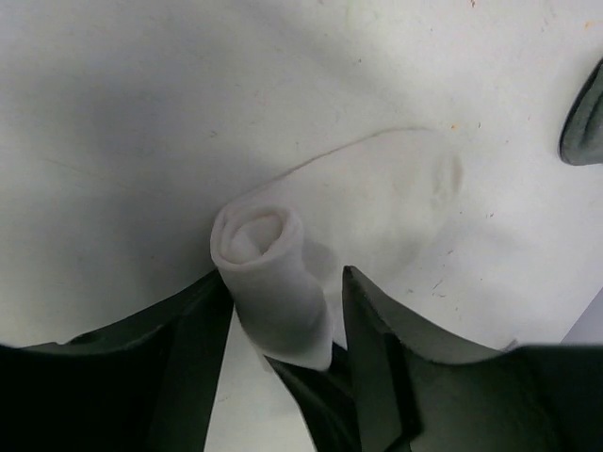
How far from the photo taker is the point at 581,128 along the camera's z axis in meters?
0.24

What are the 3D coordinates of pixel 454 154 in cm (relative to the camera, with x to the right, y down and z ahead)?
(8.3, -3.9, 19.6)

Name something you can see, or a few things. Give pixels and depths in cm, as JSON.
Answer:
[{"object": "small roll", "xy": [268, 273], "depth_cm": 12.2}, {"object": "plain white sock", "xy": [377, 198], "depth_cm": 17.1}]

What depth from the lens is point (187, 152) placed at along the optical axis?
4.67 inches

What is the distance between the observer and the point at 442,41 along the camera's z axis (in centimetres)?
15.4

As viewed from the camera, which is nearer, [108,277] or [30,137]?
[30,137]

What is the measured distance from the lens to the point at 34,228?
0.10m

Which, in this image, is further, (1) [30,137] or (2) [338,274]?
(2) [338,274]

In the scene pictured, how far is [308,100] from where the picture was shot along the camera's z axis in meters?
0.13

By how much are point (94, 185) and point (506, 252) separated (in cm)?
29.8

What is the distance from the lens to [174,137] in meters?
0.11

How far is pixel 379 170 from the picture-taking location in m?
0.17

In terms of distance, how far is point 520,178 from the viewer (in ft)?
0.82

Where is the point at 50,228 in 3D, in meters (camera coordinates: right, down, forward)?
(-0.073, 0.000, 0.107)

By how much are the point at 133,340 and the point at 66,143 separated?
6.1 cm

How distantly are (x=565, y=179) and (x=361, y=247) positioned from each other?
0.22m

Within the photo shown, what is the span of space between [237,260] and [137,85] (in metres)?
0.06

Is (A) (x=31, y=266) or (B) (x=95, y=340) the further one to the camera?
(A) (x=31, y=266)
